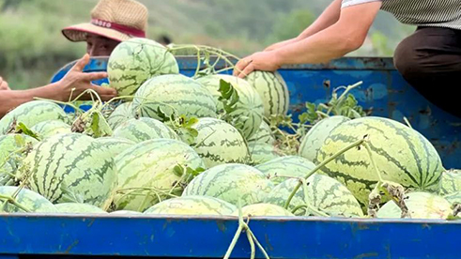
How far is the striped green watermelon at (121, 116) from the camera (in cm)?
345.8
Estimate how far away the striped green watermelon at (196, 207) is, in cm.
213.1
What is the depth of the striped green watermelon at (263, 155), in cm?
333.4
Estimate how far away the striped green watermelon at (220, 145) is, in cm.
306.4
